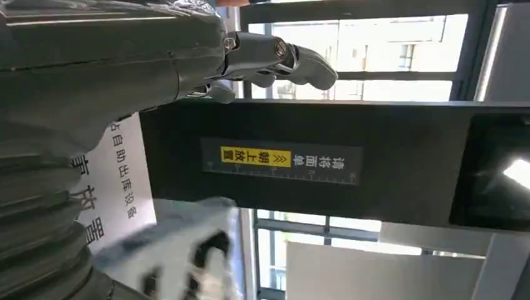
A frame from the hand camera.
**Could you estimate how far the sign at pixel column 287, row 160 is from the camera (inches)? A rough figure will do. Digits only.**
13

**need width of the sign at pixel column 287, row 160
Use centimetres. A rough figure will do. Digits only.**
5

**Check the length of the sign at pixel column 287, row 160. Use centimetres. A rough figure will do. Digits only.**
20

